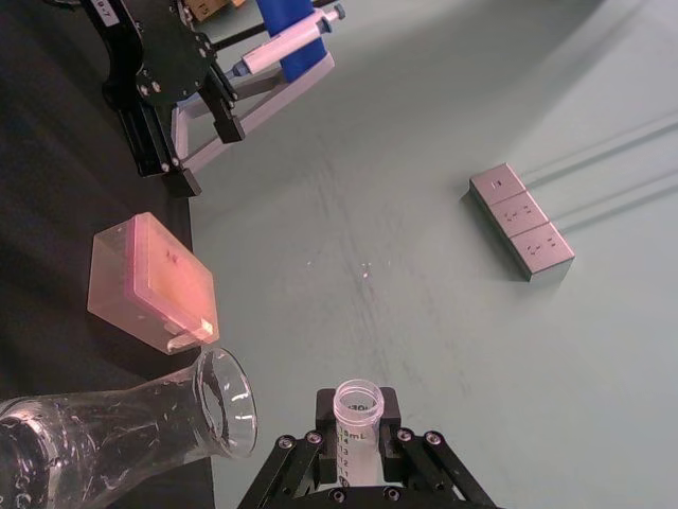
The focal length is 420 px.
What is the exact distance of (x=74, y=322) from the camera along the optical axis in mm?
314

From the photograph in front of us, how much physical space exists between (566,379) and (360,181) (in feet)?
1.96

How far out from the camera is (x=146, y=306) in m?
0.34

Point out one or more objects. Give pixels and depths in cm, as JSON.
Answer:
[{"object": "test tube", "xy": [357, 419], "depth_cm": 14.1}]

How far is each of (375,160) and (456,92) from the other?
0.959 feet

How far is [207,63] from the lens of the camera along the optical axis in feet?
0.92

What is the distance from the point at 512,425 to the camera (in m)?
0.67

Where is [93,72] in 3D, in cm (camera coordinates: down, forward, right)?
(-21.0, 47.4, -28.0)

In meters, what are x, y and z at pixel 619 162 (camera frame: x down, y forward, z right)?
(-0.195, 0.869, 0.592)

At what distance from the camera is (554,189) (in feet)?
2.88

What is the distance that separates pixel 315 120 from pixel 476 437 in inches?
34.72

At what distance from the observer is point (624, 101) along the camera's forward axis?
0.94 m

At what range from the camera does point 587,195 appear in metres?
0.85

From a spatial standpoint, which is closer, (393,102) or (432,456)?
(432,456)

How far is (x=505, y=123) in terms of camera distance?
0.99 m

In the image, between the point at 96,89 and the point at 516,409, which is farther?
the point at 516,409

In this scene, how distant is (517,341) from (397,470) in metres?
0.68

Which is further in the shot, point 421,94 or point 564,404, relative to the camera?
point 421,94
